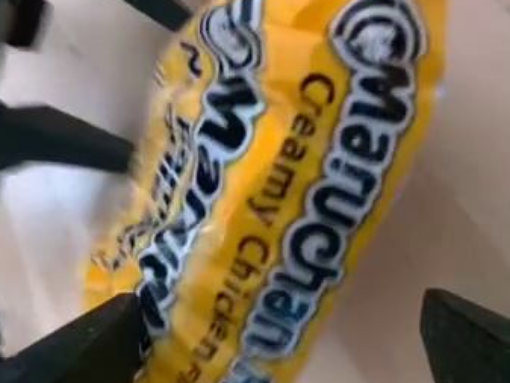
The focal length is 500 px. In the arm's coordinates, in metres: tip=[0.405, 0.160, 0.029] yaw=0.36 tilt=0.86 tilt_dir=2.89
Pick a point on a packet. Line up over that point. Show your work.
Packet: at (273, 217)
Spot straight below the gripper: (280, 315)
Gap right in the image ≈ 0.013 m
Gap up in the image ≈ 0.020 m
Image right, in the arm's axes = (cos(yaw), sin(yaw)) = (cos(0.36), sin(0.36)) = (0.936, 0.352)
Image up, in the arm's axes = (-sin(yaw), cos(yaw)) = (-0.352, 0.936)
Move = gap right × image right + gap up × image up = 0.013 × (0.936, 0.352) + 0.020 × (-0.352, 0.936) = (0.005, 0.023) m
New position = tip + move = (0.405, 0.160) + (0.005, 0.023) = (0.410, 0.183) m
Length of the move = √(0.005² + 0.023²) = 0.024 m
Lined up to begin with (within 0.02 m)? 0.024 ≥ 0.02, so no
